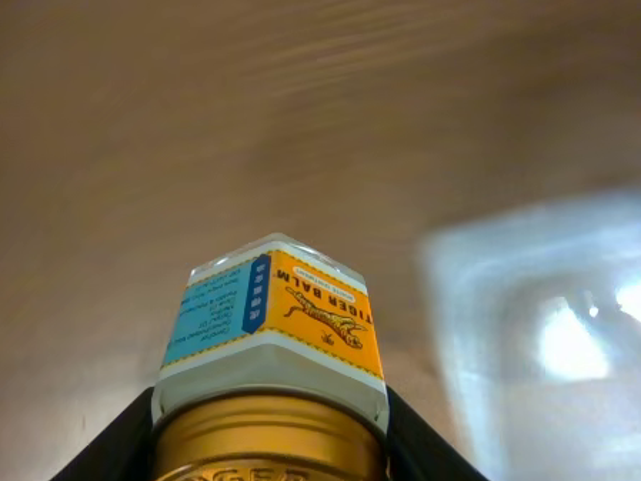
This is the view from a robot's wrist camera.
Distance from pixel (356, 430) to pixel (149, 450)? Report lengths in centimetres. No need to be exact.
Roughly 3 cm.

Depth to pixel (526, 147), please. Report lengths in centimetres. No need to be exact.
Roughly 28 cm from the viewpoint.

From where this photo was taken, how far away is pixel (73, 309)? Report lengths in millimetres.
Close to 294 mm.

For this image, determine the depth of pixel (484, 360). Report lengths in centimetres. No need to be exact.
Roughly 31 cm from the viewpoint.

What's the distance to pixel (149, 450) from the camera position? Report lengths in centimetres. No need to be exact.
7 cm.

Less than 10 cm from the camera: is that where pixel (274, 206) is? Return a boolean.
False

